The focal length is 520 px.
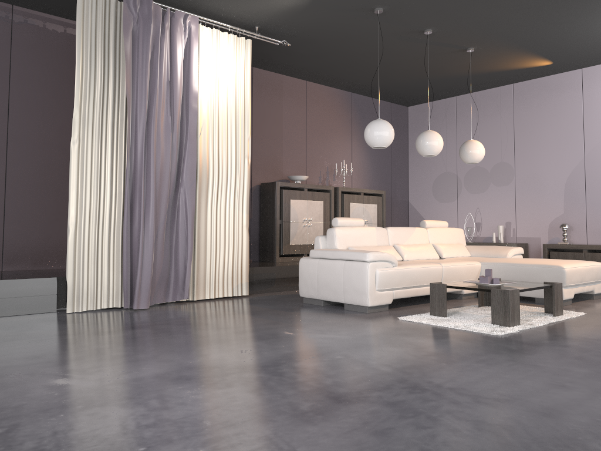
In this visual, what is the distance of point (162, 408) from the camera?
2.06 metres

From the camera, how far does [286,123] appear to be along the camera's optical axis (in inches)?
300

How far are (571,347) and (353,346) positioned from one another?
4.39ft

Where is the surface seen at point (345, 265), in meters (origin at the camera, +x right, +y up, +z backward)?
(0.41, -0.59, -4.70)

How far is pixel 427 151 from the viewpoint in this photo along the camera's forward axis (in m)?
5.74

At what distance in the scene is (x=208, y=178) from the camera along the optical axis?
5388mm

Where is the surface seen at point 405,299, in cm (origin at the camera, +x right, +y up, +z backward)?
(110, -105, -545)

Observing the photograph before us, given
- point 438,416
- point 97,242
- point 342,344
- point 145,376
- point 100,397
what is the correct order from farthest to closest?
point 97,242
point 342,344
point 145,376
point 100,397
point 438,416

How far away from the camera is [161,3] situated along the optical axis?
5.25 m

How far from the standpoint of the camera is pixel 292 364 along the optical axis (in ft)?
9.03

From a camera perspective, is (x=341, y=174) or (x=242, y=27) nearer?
(x=242, y=27)

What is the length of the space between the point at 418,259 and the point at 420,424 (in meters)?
3.95

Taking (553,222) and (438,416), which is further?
(553,222)

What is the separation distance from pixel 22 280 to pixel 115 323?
3.36 feet

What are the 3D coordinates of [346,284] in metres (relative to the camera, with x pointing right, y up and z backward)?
(0.41, -0.76, -4.67)

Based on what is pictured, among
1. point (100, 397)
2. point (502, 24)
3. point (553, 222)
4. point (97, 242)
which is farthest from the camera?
point (553, 222)

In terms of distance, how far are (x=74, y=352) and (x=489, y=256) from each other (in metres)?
4.83

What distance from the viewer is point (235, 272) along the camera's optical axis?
556cm

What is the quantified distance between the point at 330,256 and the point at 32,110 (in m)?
3.43

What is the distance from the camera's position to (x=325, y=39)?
6200 millimetres

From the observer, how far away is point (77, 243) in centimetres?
452

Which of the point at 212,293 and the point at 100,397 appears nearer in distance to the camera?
the point at 100,397

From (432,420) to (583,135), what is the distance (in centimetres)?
650
